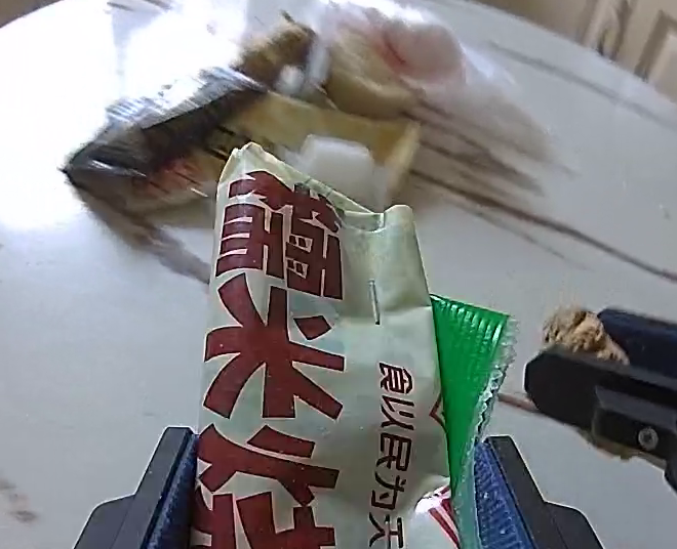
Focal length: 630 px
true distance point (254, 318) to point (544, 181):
25 cm
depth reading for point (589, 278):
29 cm
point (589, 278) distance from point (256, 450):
22 cm
